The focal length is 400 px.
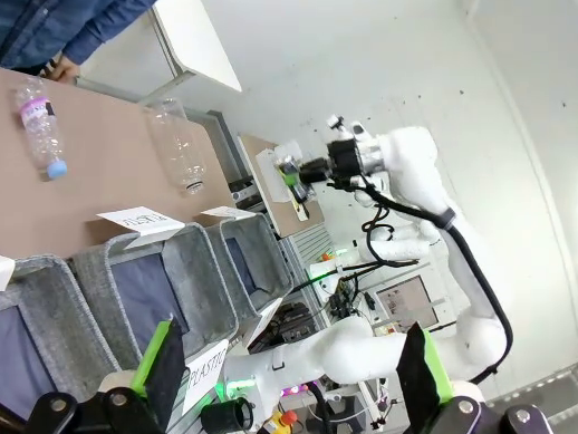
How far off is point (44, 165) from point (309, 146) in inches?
112.22

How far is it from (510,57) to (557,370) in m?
2.574

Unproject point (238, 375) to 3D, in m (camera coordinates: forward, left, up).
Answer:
(0.924, 0.119, -0.384)

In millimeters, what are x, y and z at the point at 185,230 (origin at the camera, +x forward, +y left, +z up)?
(702, 183, -23)

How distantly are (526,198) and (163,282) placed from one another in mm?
3021

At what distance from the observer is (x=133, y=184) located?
721 millimetres

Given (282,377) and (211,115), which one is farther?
(211,115)

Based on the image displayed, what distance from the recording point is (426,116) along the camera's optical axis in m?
3.047

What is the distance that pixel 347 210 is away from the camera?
10.302 ft

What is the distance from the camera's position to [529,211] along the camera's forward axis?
283.7 cm

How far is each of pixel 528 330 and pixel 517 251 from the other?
0.677m

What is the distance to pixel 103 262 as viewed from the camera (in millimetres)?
471

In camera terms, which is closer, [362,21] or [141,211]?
[141,211]

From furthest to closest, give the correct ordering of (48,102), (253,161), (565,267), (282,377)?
(565,267)
(253,161)
(282,377)
(48,102)

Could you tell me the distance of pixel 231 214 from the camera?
0.894 m

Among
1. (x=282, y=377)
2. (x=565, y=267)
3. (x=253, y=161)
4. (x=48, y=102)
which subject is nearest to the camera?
(x=48, y=102)

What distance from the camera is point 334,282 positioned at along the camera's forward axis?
6.567ft

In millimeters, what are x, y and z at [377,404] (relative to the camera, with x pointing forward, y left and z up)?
(1970, -490, -989)

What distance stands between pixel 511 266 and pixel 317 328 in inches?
75.97

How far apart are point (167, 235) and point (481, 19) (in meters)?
3.156

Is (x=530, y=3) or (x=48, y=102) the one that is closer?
(x=48, y=102)

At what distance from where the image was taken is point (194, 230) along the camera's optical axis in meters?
0.713

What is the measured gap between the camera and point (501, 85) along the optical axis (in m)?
2.872
